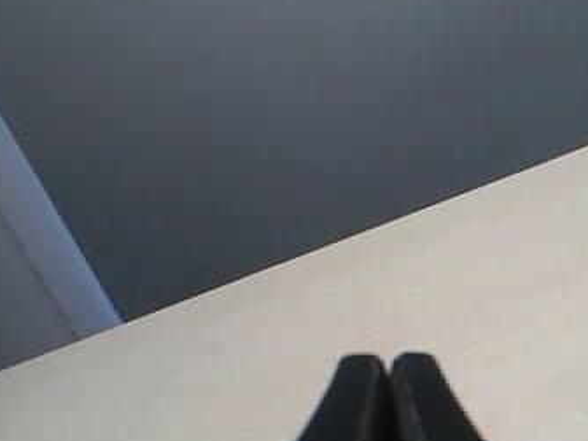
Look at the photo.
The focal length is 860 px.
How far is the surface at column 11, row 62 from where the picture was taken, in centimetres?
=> 91.2 centimetres.
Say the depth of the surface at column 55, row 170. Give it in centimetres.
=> 95.8 centimetres.
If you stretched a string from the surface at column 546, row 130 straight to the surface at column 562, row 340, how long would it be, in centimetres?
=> 51.6 centimetres.
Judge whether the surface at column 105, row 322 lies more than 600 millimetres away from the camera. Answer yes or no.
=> Yes.
